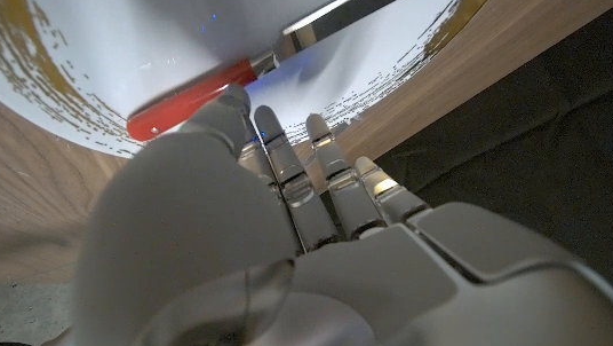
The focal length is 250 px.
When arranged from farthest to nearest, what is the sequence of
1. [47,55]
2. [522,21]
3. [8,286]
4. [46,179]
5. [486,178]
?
[8,286] → [486,178] → [522,21] → [46,179] → [47,55]

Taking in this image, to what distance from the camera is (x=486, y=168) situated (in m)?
0.449

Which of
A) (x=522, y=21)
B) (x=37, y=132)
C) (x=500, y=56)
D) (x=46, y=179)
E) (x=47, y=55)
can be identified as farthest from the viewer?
(x=500, y=56)

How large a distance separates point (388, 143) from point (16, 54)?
515mm

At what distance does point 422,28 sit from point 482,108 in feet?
1.061

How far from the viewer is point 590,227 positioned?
14.09 inches

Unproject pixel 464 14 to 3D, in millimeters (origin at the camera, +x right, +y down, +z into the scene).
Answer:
(104, -96, 177)

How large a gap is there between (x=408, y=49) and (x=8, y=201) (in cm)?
33.4

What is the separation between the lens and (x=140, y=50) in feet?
0.381

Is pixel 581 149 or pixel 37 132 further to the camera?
pixel 581 149

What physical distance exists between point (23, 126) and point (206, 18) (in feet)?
0.389

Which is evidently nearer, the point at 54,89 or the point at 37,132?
the point at 54,89

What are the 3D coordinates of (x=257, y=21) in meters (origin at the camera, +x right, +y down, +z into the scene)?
(-0.025, -0.070, 0.129)

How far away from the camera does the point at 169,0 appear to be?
10.3 centimetres

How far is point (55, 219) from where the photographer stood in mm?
253

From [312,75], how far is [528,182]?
0.402 meters

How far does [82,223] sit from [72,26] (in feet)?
0.961

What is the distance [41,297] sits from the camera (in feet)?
1.886

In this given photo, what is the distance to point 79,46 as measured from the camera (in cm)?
10.2

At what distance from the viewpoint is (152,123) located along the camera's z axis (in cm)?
15.2

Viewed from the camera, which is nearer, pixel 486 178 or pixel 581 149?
pixel 581 149

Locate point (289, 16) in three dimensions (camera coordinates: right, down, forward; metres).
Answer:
(-0.009, -0.075, 0.135)

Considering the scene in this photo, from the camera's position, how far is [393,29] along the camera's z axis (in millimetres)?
178
